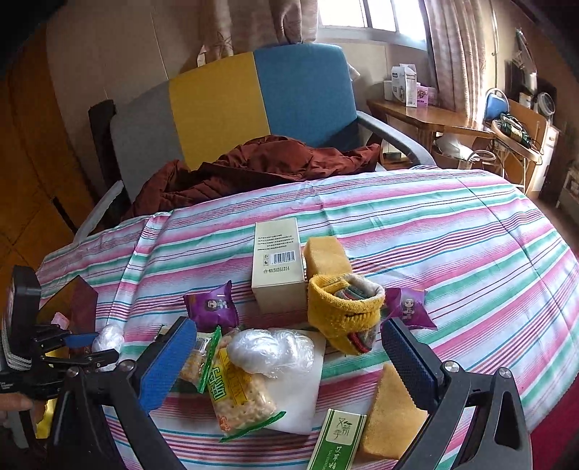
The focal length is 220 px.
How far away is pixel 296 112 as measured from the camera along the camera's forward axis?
75.4cm

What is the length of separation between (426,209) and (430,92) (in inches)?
45.54

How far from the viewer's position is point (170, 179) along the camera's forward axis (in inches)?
21.39

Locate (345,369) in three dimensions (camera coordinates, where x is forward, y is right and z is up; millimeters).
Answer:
(182, 53, -107)

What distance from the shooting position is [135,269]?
0.324 metres

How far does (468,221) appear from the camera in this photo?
282 millimetres

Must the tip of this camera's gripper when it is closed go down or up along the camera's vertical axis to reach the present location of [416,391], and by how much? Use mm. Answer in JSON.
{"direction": "down", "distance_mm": 18}

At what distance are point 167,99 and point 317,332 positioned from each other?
101.4 cm

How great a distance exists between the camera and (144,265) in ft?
1.095

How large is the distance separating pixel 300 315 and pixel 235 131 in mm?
810

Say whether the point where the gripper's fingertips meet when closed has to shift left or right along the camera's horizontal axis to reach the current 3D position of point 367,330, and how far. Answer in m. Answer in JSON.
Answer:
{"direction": "right", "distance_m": 0.065}

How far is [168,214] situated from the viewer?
0.430 meters

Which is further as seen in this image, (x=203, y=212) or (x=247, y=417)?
(x=203, y=212)

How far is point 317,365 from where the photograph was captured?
0.176 meters

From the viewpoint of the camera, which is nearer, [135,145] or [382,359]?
[382,359]

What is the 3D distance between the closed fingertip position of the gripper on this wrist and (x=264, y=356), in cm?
4.5

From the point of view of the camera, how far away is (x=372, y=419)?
111 mm

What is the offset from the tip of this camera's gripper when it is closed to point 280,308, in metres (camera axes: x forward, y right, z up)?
(0.101, -0.010, -0.022)

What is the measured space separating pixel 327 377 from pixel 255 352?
8.0cm

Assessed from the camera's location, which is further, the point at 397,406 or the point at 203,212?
the point at 203,212

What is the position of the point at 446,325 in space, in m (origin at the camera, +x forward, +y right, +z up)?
(0.186, 0.170, -0.077)

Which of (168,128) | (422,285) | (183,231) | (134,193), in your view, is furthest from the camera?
(134,193)

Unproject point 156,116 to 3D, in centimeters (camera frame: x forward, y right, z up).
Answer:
(69.8, -56.4, 58.7)

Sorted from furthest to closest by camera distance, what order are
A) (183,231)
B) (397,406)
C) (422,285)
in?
(183,231), (422,285), (397,406)

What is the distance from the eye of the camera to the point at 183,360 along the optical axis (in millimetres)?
89

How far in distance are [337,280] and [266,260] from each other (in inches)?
3.02

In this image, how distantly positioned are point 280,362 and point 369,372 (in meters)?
0.089
